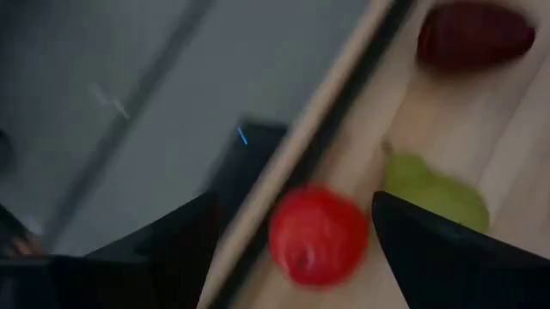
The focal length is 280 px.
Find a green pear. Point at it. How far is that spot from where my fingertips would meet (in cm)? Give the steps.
Where the fingertips would meet: pixel (302, 205), depth ≈ 11.0 cm
Green pear: pixel (440, 193), depth ≈ 19.5 cm
Ahead = object depth − fingertip depth = 19.5 − 11.0 = 8.5 cm
Right of the fingertips ≈ 10.5 cm
Down from the fingertips ≈ 0.7 cm
Straight-line distance = √(ahead² + right² + down²) = √(8.5² + 10.5² + 0.7²) = 13.5 cm
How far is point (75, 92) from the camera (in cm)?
145.2
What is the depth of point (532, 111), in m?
0.25
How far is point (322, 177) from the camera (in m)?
0.28
